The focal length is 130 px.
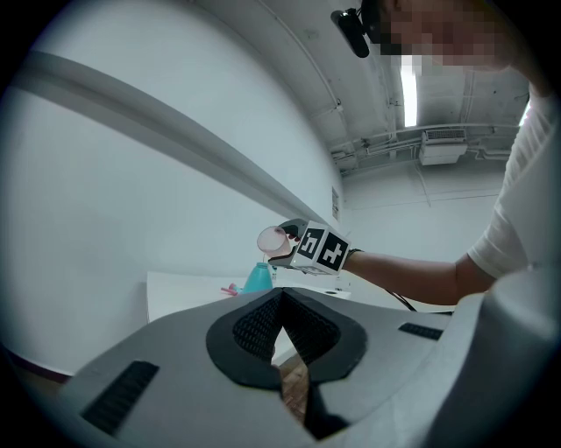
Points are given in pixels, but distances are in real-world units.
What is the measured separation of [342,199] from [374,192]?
0.742 meters

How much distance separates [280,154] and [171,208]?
899mm

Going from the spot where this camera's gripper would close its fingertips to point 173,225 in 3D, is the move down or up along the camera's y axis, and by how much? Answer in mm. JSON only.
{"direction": "up", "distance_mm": 43}

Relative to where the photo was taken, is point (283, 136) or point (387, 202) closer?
point (283, 136)

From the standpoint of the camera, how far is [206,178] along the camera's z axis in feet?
2.344

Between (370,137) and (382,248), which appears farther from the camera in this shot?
(382,248)

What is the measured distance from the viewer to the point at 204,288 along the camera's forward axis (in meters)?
0.431

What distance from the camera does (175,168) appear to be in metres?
0.574

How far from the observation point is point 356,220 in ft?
8.407

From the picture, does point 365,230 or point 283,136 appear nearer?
point 283,136

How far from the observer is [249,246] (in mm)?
931

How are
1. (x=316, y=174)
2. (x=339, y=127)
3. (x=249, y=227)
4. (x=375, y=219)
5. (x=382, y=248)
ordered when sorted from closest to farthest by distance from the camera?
(x=249, y=227) < (x=316, y=174) < (x=339, y=127) < (x=382, y=248) < (x=375, y=219)

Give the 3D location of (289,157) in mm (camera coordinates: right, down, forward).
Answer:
(91, -629, 1174)

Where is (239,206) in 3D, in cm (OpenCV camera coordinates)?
(-28.1, -12.0, 89.6)

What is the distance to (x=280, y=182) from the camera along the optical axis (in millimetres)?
1030

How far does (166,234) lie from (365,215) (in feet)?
9.977

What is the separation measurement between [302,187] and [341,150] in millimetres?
1774

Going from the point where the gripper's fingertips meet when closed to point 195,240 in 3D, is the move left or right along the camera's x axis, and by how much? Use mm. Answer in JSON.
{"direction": "left", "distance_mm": 466}

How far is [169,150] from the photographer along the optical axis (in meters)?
0.539

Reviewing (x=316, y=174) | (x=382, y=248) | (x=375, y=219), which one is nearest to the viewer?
(x=316, y=174)

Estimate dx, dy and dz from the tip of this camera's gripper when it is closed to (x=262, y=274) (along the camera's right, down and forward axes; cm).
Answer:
(-4.6, 5.6, 16.2)

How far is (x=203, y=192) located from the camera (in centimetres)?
70.0

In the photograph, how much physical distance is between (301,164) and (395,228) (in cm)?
219.1

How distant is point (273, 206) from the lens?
1170 millimetres

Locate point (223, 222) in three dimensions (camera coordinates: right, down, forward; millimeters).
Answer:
(-351, -4, 791)

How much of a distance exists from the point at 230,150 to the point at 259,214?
1.664 ft

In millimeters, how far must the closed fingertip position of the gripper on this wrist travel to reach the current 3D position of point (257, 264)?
188
